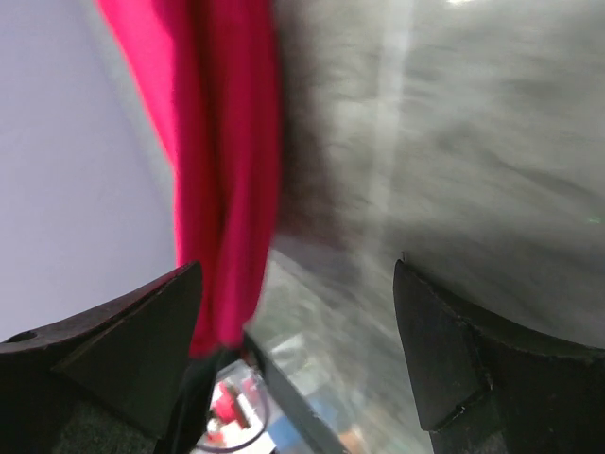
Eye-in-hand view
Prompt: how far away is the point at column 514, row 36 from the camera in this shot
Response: 7.7 cm

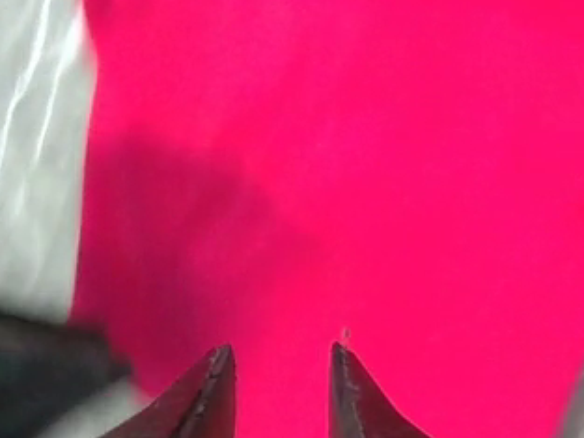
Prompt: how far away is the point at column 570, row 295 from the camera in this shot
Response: 19.7 cm

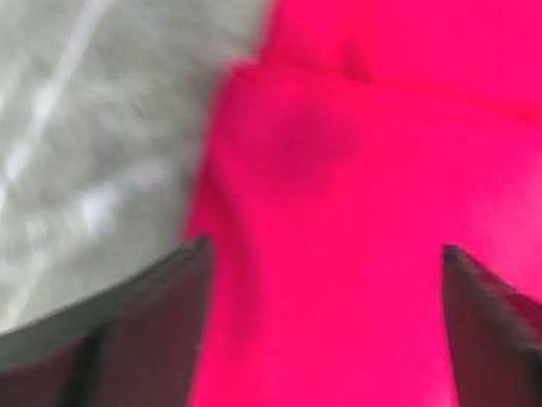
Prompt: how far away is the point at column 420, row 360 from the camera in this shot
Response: 26.8 cm

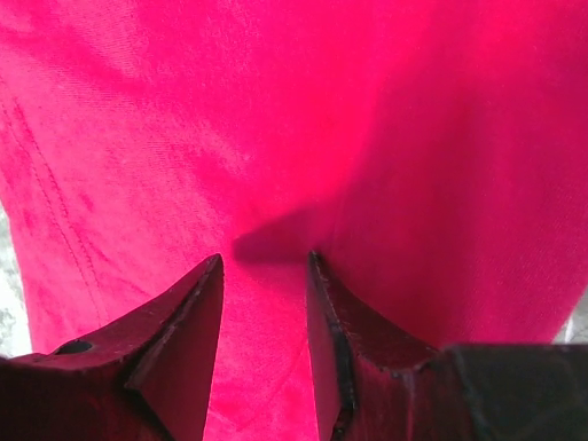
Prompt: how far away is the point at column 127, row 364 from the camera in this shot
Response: 6.7 cm

